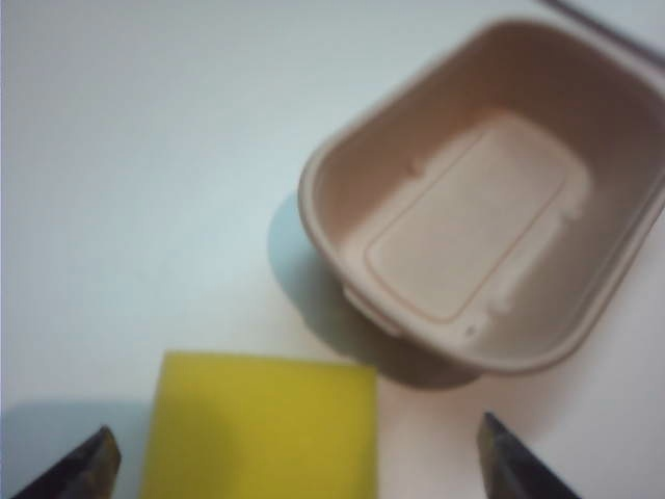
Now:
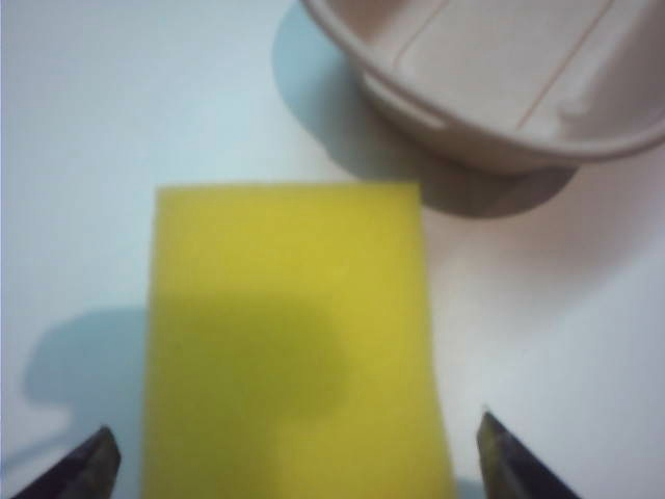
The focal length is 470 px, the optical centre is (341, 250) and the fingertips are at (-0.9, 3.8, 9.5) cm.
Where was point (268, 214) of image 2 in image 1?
[257, 380]
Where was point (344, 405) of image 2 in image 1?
out of view
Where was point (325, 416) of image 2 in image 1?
out of view
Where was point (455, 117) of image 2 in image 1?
[408, 330]
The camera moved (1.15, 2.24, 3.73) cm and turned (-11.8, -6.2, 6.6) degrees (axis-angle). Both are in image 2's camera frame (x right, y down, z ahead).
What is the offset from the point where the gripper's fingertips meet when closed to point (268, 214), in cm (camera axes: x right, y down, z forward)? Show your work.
Same point in image 1: (257, 380)
Lens distortion: small
Corrected for the turn = (257, 380) rotated by (11.8, 6.2, -6.6) degrees = (320, 285)
Disparity in y = 285 - 214 = 71 px
Pixels from centre = 285 - 250 = 35 px
Depth = (focal length * move down - pixels from centre * move ahead) / disparity = (470 * 2.24 - 35 * 3.73) / 71 = (1052.8 - 130.55) / 71 = 922.25 / 71 = 13.0 cm
Right of the camera = (x - centre x) * depth / focal length = (268 - 341) * 13.0 / 470 = -2.0 cm
Down from the camera = (y - centre y) * depth / focal length = (214 - 250) * 13.0 / 470 = -1.0 cm
Offset = (right, down, depth) - fingertips = (-2.0, -1.0, 13.0) - (-0.9, 3.8, 9.5) = (-1.1, -4.8, 3.5) cm
If I closed now, would that point be between the fingertips? no
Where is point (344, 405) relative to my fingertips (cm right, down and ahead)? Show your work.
Same point in image 1: out of view, so can't triangulate
Estimated depth ≈ 10.9 cm
Right of the camera = (x - centre x) * depth / focal length = (344 - 341) * 10.9 / 470 = 0.1 cm
Down from the camera = (y - centre y) * depth / focal length = (405 - 250) * 10.9 / 470 = 3.6 cm
Offset = (right, down, depth) - fingertips = (0.1, 3.6, 10.9) - (-0.9, 3.8, 9.5) = (1.0, -0.2, 1.4) cm
If I closed now, would that point be between the fingertips? maybe
